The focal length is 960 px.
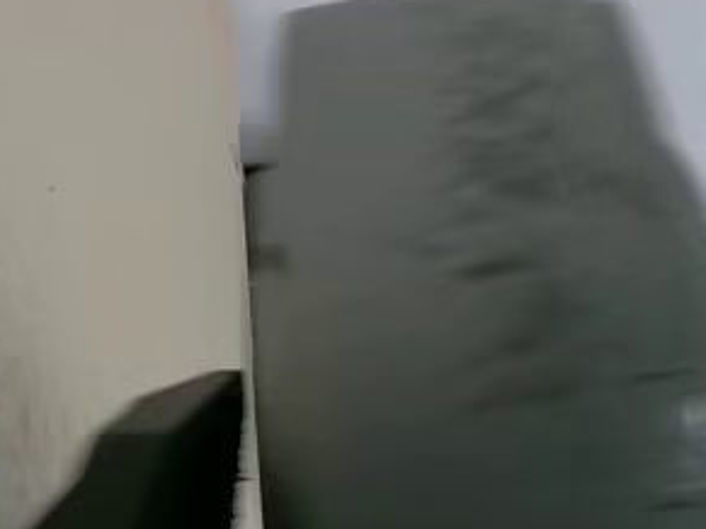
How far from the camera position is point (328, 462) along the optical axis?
73 mm

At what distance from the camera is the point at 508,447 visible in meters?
0.071

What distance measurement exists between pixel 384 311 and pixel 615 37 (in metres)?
0.039

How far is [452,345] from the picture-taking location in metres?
0.076

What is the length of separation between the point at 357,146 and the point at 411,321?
0.066 feet

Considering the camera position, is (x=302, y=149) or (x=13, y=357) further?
(x=13, y=357)

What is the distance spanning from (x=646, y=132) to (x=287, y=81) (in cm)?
3.5

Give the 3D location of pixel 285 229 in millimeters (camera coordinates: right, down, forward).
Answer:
(-6, -3, 84)

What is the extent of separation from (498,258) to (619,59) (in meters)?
0.027

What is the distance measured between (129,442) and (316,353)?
18 mm

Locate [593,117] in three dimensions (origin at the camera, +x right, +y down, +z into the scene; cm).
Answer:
(2.2, -1.3, 8.8)

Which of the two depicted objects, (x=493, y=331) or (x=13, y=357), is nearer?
(x=493, y=331)

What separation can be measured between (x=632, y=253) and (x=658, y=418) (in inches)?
0.56

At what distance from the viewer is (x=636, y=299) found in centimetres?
7.5

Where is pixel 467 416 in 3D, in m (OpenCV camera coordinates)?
(0.009, 0.012, 0.073)

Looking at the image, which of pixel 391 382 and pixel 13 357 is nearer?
pixel 391 382

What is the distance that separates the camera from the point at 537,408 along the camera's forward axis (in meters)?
0.072

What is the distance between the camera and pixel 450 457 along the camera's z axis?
7.2 cm

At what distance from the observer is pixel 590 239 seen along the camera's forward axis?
3.13 inches

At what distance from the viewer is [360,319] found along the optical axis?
0.078 m

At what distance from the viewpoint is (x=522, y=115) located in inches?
3.52
